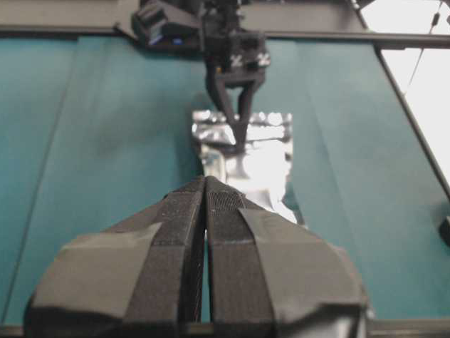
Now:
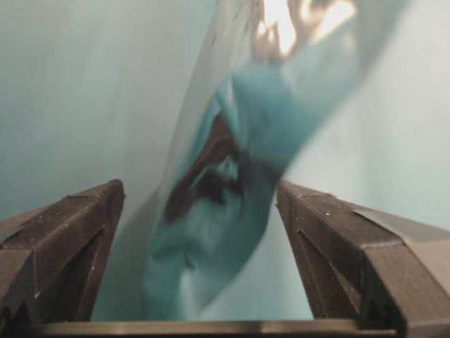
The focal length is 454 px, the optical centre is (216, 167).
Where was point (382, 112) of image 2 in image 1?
[265, 196]
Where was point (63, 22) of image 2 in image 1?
[89, 182]
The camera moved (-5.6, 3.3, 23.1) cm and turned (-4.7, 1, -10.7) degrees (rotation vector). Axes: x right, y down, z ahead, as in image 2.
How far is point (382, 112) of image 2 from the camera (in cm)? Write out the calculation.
Same point in image 1: (265, 196)
Lens distortion: small
Without the rotation = (265, 196) rotated by (4.7, -1, 10.7) degrees = (254, 167)
Shift in x = 254 − 382 = -128 px
Pixels from centre = 254 − 216 = 38 px
Depth = (focal length × move right − pixels from centre × move ahead) ÷ shift = (454 × (-5.6) − 38 × 23.1) ÷ (-128) = (-2542.4 − 877.8) ÷ (-128) = -3420.2 ÷ (-128) = 26.7 cm
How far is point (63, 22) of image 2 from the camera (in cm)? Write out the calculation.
Same point in image 1: (89, 182)
Lens distortion: small
Without the rotation = (89, 182) rotated by (4.7, -1, 10.7) degrees = (83, 120)
Shift in y = 120 − 22 = 98 px
Pixels from centre = 120 − 167 = -47 px
Depth = (focal length × move down − pixels from centre × move ahead) ÷ shift = (454 × 3.3 − (-47) × 23.1) ÷ 98 = (1498.2 − (-1085.7)) ÷ 98 = 2583.9 ÷ 98 = 26.4 cm
